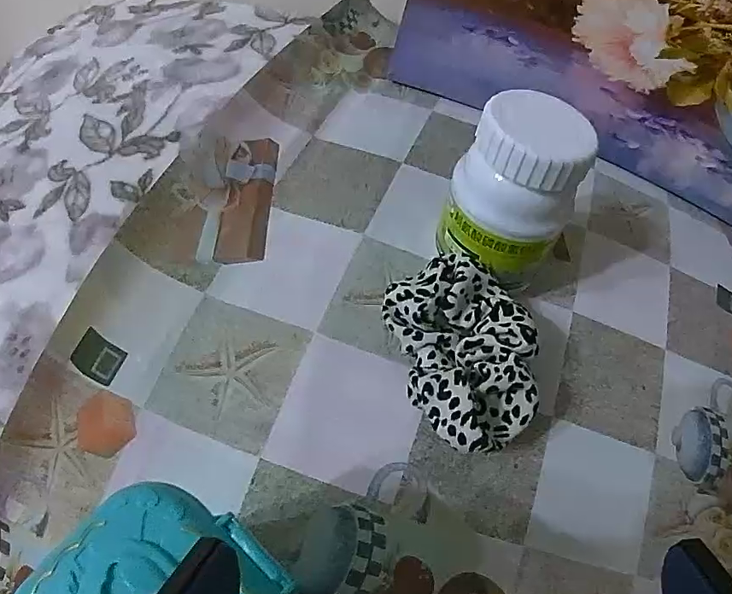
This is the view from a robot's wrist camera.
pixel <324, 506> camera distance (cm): 21
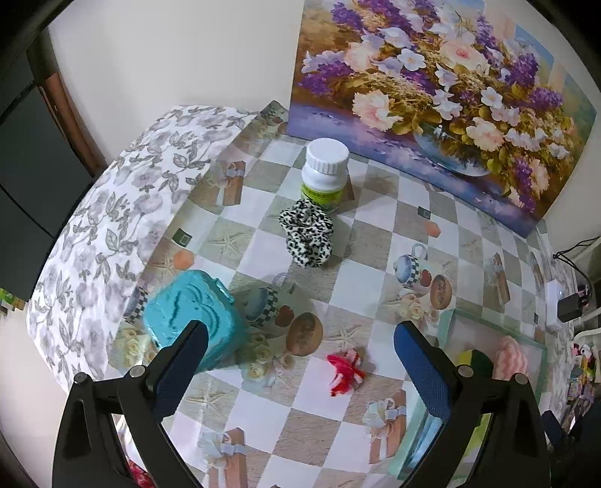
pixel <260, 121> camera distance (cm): 40
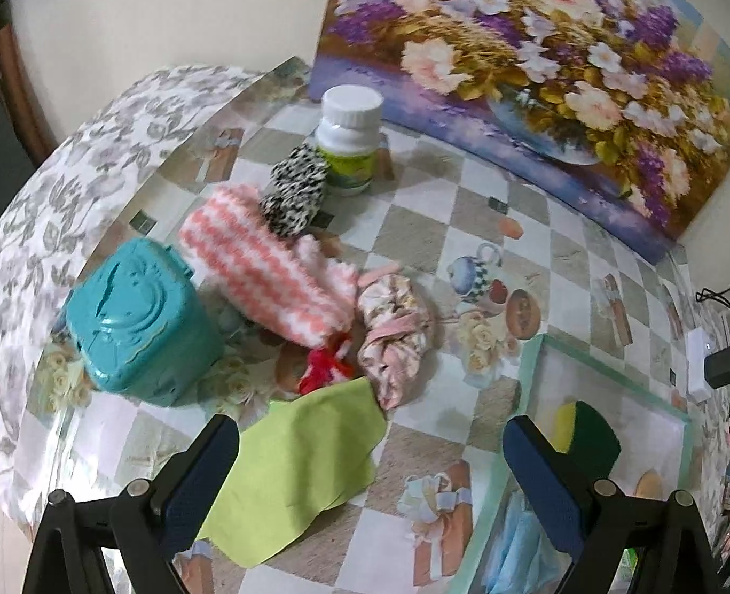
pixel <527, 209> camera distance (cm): 35
